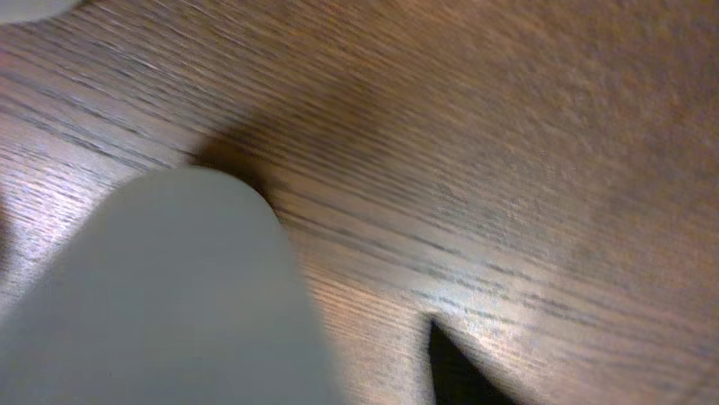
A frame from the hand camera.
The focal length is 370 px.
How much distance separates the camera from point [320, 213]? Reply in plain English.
Approximately 127 mm.
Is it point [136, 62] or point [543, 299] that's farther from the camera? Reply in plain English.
Looks like point [543, 299].
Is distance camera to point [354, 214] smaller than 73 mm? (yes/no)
No.
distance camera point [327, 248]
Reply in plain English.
It's about 133 mm away.
